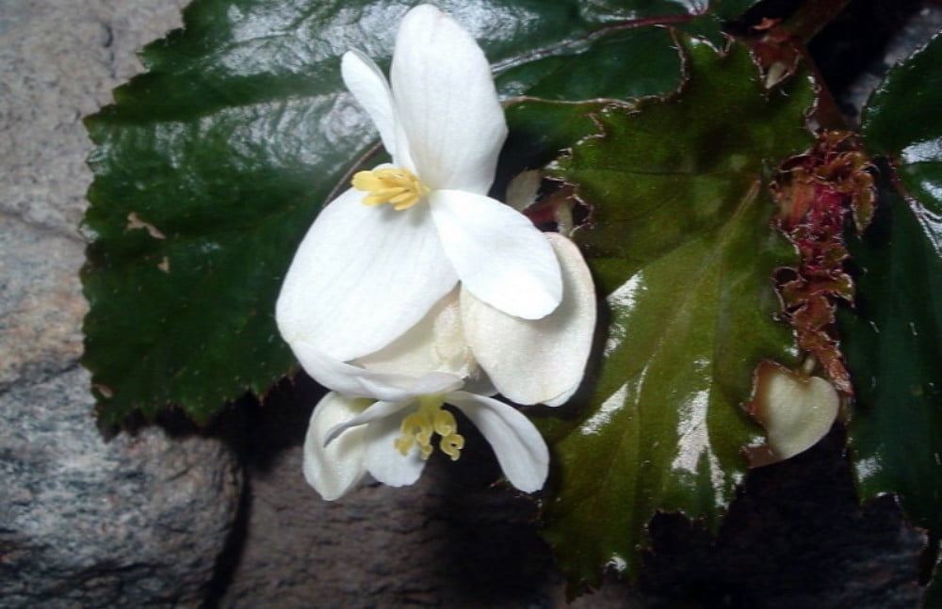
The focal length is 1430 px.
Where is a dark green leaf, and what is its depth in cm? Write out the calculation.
Position in the image: (673, 306)
Edge pixels: (620, 569), (733, 46)
Span in the image = √((733 - 620)² + (569 - 46)²) = 535 px
Actual span ≈ 4.7 cm
Distance from the camera = focal length · actual span / span in the image = 1430 · 4.7 / 535 = 12.6 cm
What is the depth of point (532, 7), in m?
0.150
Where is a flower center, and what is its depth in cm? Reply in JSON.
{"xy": [390, 187], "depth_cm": 11.4}
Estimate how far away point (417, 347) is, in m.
0.118
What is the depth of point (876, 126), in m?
0.135
